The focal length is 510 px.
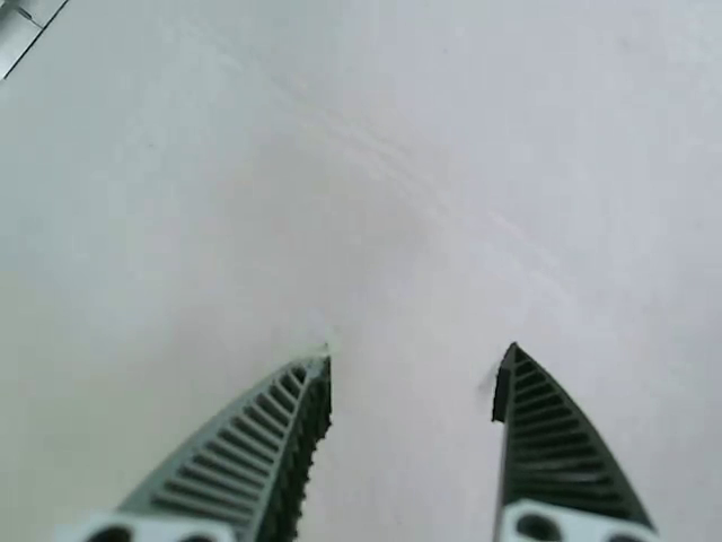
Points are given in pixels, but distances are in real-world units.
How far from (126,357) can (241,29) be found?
5.87 inches

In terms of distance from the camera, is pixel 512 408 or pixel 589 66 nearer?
pixel 512 408

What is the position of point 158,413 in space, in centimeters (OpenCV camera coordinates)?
(-8.4, 5.3, 20.9)

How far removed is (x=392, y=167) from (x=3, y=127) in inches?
7.65

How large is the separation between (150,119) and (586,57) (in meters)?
0.181

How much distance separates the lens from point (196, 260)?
0.214 metres

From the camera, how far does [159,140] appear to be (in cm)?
22.5

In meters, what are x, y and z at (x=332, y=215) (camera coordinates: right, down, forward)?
(-0.012, -0.027, 0.204)

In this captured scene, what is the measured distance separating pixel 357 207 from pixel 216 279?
0.066 metres

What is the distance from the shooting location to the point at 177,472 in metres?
0.088

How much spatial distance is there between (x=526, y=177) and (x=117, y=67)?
188 mm

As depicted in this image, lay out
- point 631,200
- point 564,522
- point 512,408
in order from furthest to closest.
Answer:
point 631,200
point 512,408
point 564,522

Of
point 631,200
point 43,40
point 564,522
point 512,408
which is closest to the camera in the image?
point 564,522

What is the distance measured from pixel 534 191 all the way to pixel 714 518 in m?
0.122

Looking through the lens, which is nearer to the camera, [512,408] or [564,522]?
[564,522]

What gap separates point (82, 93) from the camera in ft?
0.778

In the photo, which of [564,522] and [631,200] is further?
[631,200]

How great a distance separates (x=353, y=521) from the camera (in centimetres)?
18.6

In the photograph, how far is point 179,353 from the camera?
0.210 meters

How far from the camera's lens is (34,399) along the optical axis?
0.737ft

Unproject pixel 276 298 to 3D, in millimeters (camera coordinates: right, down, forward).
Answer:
(-35, 6, 203)

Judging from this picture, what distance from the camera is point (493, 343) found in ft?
0.604

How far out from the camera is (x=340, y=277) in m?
0.200
